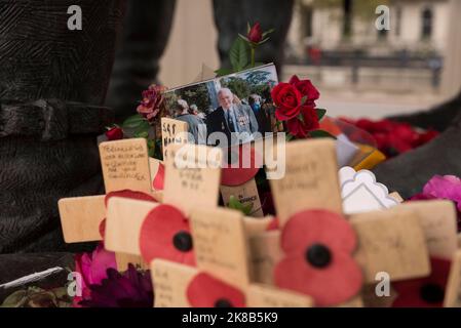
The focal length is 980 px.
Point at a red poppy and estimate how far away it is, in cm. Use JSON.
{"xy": [319, 257], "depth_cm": 52.2}
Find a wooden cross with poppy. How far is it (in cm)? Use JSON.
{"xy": [217, 270], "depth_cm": 53.6}
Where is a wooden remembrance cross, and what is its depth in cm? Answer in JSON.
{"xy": [115, 178], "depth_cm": 66.1}
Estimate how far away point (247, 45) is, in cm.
80.7
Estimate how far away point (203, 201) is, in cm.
55.2
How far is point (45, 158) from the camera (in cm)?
80.7
